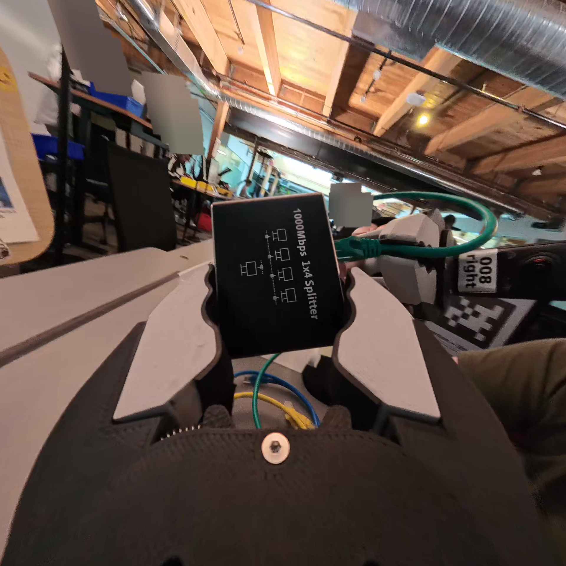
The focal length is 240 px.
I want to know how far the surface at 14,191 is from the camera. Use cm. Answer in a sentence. The surface at 14,191 appears at a camera distance of 25.1 centimetres.
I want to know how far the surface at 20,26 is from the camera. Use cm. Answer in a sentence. The surface at 20,26 appears at a camera distance of 327.2 centimetres.
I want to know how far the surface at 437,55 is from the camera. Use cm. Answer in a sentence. The surface at 437,55 appears at a camera distance of 290.9 centimetres.
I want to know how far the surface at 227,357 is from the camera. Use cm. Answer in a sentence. The surface at 227,357 appears at a camera distance of 8.0 centimetres.
